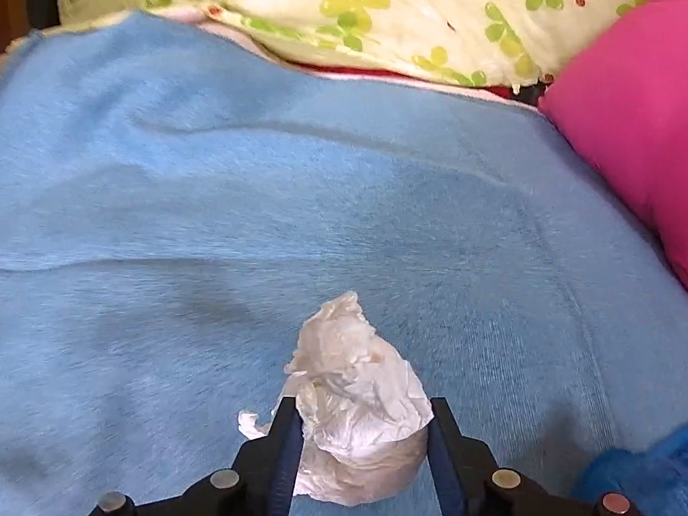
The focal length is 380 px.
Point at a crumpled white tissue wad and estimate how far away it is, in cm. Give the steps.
Pixel: (360, 412)
Endpoints: (297, 407), (421, 386)
Size in pixels = sqrt((421 - 297)^2 + (407 - 386)^2) = 126 px
True size ≈ 4.0 cm
Depth = focal length * true size / size in pixels = 380 * 4.0 / 126 = 12.1 cm
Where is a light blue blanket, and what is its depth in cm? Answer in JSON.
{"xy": [176, 226], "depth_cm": 20.0}
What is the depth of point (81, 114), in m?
0.219
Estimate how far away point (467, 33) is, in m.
0.454
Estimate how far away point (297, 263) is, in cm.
19.7
